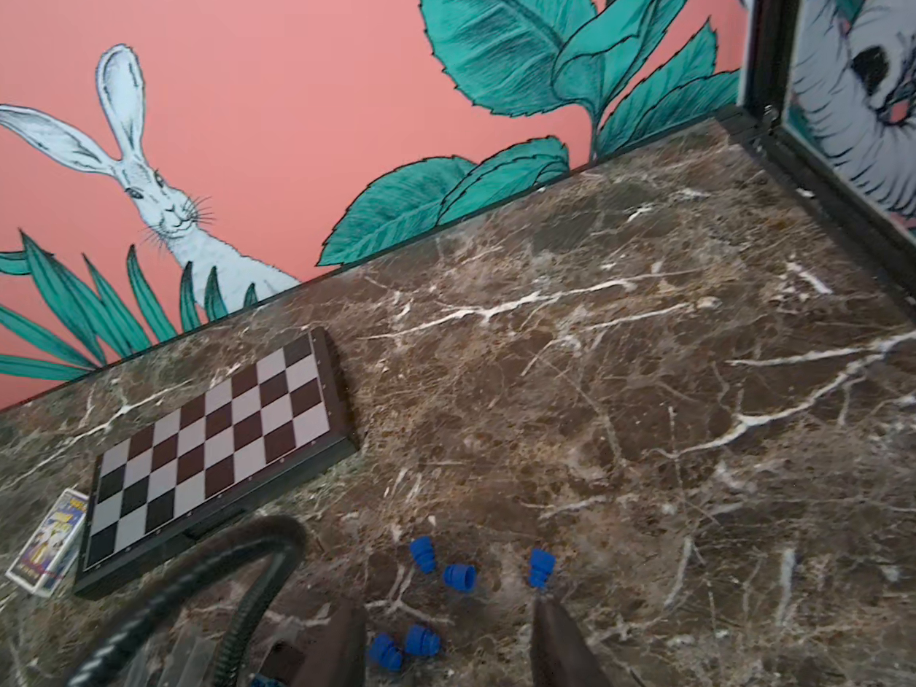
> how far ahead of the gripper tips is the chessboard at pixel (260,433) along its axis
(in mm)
316
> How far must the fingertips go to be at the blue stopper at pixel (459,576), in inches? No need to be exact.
10
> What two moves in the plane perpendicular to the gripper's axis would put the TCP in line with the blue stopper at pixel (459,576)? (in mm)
11 to the right / 193 down
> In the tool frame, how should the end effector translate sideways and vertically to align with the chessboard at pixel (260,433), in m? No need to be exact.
0.17 to the left / 0.19 down
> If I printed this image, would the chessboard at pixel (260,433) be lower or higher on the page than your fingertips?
higher
